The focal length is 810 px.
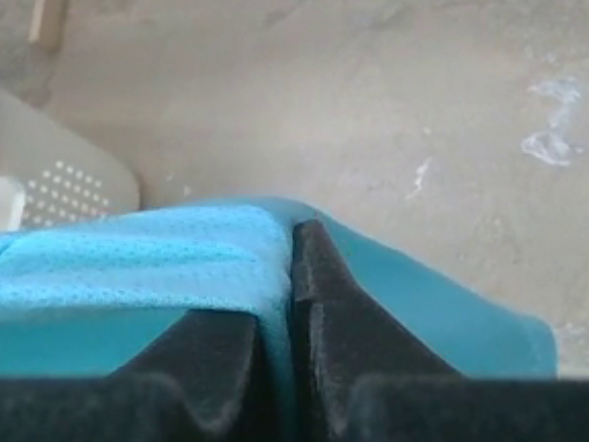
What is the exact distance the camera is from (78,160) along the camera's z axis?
56.2 cm

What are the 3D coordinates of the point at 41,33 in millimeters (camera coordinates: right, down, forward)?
(-232, -172, 725)

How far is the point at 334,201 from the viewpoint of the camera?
550 mm

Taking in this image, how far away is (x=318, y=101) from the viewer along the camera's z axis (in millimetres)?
579

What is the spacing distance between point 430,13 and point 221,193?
20.0 centimetres

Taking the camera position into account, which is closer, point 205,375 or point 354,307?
point 205,375

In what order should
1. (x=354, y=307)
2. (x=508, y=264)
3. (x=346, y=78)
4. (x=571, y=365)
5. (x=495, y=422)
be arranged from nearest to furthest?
(x=495, y=422), (x=354, y=307), (x=571, y=365), (x=508, y=264), (x=346, y=78)

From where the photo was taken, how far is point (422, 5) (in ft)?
1.84

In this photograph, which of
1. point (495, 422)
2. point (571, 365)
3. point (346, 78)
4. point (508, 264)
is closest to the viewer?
point (495, 422)

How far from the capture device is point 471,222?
1.637ft

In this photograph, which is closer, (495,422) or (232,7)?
(495,422)

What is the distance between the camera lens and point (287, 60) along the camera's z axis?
604mm

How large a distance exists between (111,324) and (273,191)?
460mm

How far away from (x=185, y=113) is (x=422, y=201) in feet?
0.72

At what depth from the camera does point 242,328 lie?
95 millimetres

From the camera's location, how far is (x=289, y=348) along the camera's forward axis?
92 millimetres

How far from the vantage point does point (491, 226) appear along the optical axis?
0.49m

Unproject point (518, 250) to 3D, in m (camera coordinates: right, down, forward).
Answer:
(0.133, 0.017, 0.479)

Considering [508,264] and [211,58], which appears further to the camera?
[211,58]

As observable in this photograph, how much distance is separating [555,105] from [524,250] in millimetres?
94

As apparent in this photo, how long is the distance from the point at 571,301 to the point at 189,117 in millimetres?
326

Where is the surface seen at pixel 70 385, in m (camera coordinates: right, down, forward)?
(-0.010, 0.007, 0.035)
